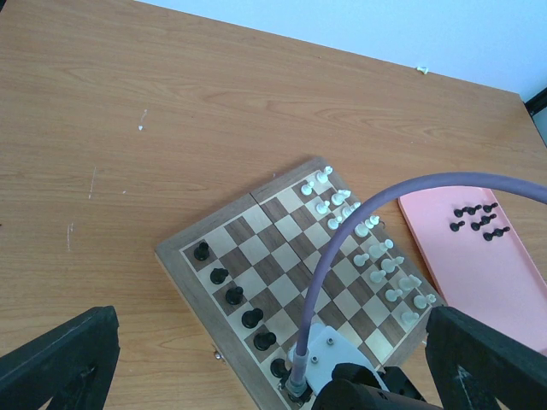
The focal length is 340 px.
* **far object the spot at (39, 238) vs the pink tray at (479, 273):** The pink tray at (479, 273)
* **the spot at (314, 134) distance from viewpoint:** 57.3 centimetres
* **sensor-to-spot at (154, 137) distance:** 47.8 centimetres
